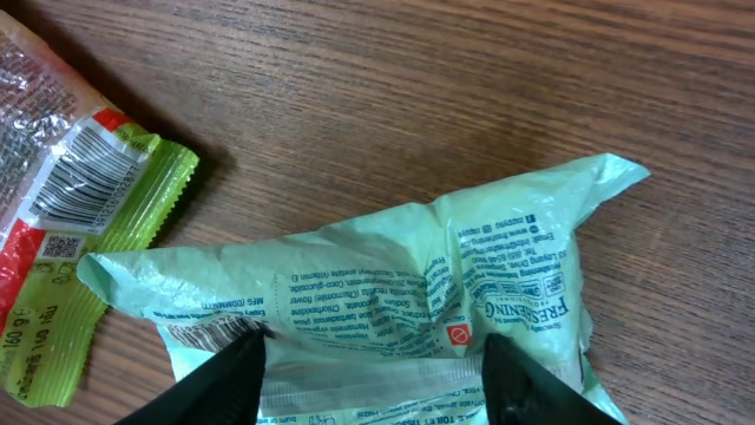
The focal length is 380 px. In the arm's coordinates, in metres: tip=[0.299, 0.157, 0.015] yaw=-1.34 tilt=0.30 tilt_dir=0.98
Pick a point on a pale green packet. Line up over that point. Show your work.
Pale green packet: at (392, 287)
Spot straight below the gripper: (373, 351)
Error right in the image ≈ 0.004 m
Error up in the image ≈ 0.018 m
Image right, in the arm's axes = (cos(yaw), sin(yaw)) = (cos(-1.34), sin(-1.34)) = (0.229, -0.973)
Image up, in the arm's axes = (-sin(yaw), cos(yaw)) = (0.973, 0.229)
Move = error right × image right + error up × image up = 0.004 × (0.229, -0.973) + 0.018 × (0.973, 0.229) = (0.018, 0.000) m
Target = tip + move = (0.299, 0.157) + (0.018, 0.000) = (0.317, 0.157) m
Length of the move = √(0.018² + 0.000²) = 0.018 m
Already lined up (within 0.02 m)? 0.018 < 0.02, so yes
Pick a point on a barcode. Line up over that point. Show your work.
Barcode: at (83, 193)
Spot straight below the gripper: (373, 351)
Error right in the image ≈ -0.090 m
Error up in the image ≈ 0.035 m
Image right, in the arm's axes = (cos(yaw), sin(yaw)) = (cos(-1.34), sin(-1.34)) = (0.229, -0.973)
Image up, in the arm's axes = (-sin(yaw), cos(yaw)) = (0.973, 0.229)
Move = error right × image right + error up × image up = -0.090 × (0.229, -0.973) + 0.035 × (0.973, 0.229) = (0.013, 0.096) m
Target = tip + move = (0.299, 0.157) + (0.013, 0.096) = (0.312, 0.253) m
Length of the move = √(0.013² + 0.096²) = 0.097 m
Already lined up (within 0.02 m)? 0.097 ≥ 0.02, so no
